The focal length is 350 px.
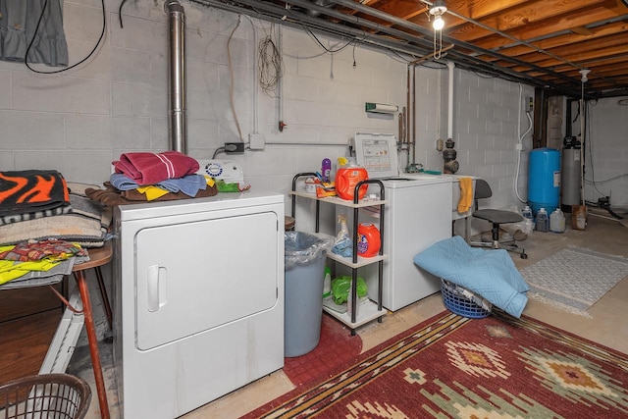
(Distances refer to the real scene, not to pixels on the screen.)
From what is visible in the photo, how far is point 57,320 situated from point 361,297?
179 cm

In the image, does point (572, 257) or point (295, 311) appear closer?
point (295, 311)

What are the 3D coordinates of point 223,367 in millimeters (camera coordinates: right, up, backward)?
(-414, -721, -1581)

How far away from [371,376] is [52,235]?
156 cm

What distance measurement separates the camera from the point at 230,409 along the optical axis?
5.07ft

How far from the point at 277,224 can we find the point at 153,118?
45.8 inches

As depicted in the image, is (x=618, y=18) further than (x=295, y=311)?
Yes

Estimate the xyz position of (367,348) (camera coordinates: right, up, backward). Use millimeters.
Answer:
(308, -803, -1997)

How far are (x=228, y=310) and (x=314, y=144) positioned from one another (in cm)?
172

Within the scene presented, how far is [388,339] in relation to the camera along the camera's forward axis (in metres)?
2.10

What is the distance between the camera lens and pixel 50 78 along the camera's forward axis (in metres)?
1.87

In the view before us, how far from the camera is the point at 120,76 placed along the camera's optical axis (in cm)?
206

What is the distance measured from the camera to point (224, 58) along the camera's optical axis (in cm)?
242

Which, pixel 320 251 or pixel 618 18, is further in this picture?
pixel 618 18

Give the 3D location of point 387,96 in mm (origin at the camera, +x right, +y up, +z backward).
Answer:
(710, 1096, -3365)

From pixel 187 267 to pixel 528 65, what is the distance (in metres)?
4.67

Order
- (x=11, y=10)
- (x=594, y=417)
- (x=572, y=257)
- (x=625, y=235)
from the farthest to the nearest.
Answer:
(x=625, y=235) > (x=572, y=257) > (x=11, y=10) > (x=594, y=417)

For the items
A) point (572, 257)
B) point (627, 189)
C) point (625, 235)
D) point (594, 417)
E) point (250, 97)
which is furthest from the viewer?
point (627, 189)

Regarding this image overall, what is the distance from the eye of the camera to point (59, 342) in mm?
1392

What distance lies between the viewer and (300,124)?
281 cm

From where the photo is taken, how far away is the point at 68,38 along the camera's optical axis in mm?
1896

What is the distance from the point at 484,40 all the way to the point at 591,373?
3102 millimetres

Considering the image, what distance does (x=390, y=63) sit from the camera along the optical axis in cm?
335
